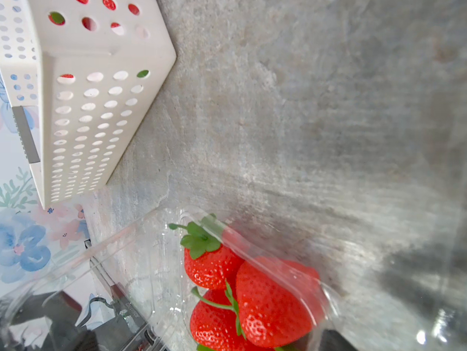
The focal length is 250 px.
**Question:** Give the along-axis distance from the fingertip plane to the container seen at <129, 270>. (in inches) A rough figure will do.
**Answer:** 9

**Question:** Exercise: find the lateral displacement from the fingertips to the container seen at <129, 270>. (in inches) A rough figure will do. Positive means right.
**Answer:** -5

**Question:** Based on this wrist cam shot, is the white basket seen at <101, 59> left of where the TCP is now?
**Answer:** Yes

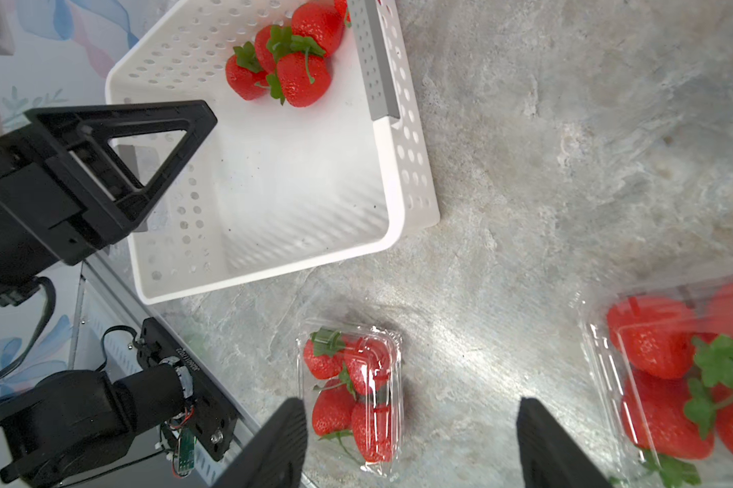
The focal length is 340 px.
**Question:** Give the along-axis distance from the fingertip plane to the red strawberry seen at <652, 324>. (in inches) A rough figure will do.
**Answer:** 3

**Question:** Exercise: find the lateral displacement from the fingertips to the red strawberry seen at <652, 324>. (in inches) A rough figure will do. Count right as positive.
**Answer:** +5

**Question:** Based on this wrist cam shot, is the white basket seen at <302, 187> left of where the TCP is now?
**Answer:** Yes

